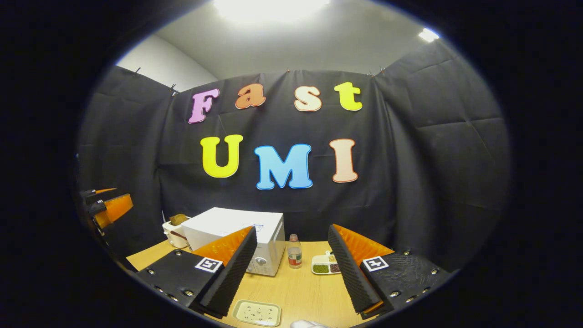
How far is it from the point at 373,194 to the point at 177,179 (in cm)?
145.9

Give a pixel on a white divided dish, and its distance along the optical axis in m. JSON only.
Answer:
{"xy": [324, 265], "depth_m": 0.501}

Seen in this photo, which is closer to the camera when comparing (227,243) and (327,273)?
(227,243)

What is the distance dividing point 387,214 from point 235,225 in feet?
3.103

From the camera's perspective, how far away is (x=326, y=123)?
2.936ft

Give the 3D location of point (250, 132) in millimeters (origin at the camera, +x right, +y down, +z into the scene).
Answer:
(-278, -261, 915)

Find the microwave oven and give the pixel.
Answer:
[237,228]

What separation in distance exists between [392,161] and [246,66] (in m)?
2.617

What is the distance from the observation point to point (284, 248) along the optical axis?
0.667 metres

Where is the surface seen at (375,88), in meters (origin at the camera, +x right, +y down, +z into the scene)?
(0.644, -0.691, 0.838)

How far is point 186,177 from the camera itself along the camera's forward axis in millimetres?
913

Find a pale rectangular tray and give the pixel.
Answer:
[257,313]

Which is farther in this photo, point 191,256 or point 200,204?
point 200,204

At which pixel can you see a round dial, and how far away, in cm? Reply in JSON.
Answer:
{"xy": [260, 261], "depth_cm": 41.8}

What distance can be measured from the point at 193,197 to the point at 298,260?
899 millimetres

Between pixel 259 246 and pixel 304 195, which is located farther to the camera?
pixel 304 195

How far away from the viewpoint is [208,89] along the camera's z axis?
94.8 cm

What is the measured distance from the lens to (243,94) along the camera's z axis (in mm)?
926

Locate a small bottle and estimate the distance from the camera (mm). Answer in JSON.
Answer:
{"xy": [294, 251], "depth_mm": 497}

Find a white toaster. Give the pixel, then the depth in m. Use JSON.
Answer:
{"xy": [175, 230], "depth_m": 0.522}

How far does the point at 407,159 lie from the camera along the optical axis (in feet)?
2.187

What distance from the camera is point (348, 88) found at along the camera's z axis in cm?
88.5

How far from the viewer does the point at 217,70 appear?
1897mm
